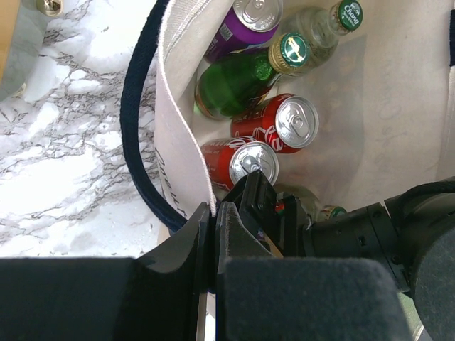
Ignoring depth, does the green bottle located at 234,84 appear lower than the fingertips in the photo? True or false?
False.
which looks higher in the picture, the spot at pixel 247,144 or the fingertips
The spot at pixel 247,144 is higher in the picture.
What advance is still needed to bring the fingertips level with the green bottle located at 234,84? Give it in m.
Moving straight along its axis, the tool tip reaches the level of the green bottle located at 234,84 after 0.154 m.
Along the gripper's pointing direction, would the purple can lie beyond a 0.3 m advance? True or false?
False.
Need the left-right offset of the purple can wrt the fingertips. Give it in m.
Measured left/right from the fingertips, the purple can sits 0.029 m to the right.
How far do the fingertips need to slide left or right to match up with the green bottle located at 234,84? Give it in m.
The sideways correction needed to align the end effector with the green bottle located at 234,84 is 0.013 m to the right.
